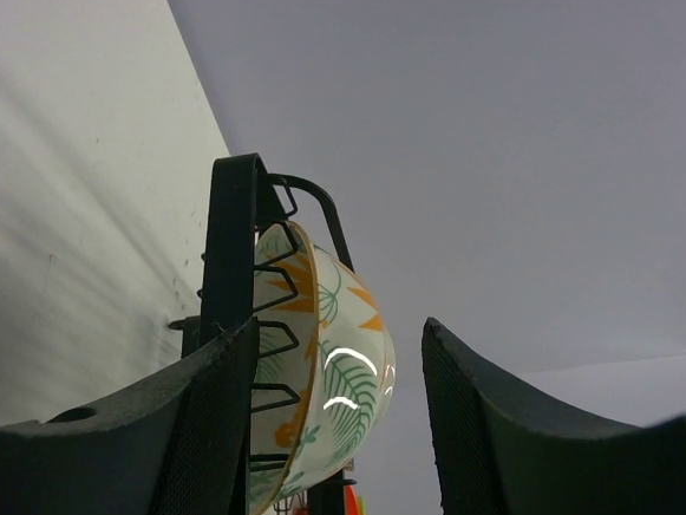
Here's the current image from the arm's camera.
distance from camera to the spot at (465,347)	11.1 cm
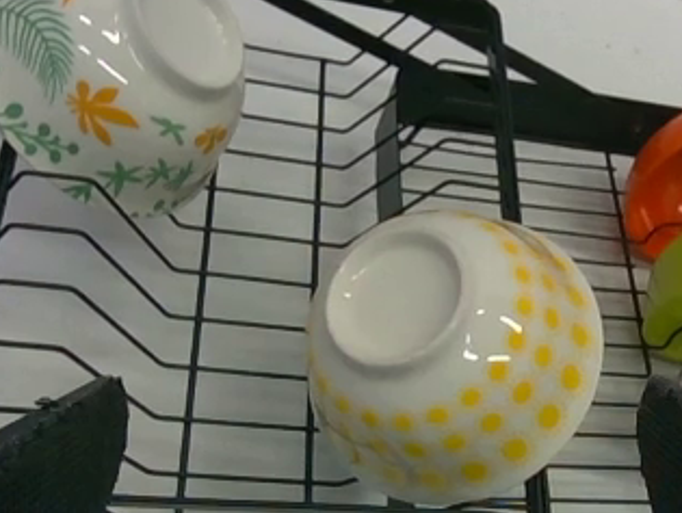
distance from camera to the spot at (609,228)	51.3 cm
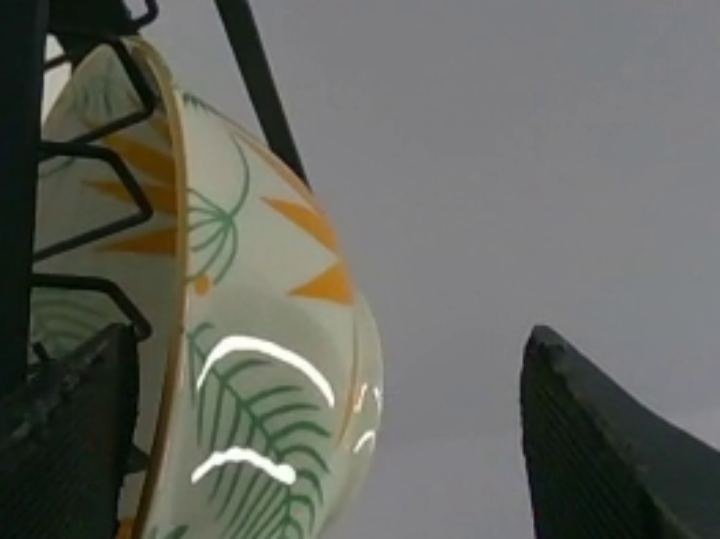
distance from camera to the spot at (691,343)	106.0 cm
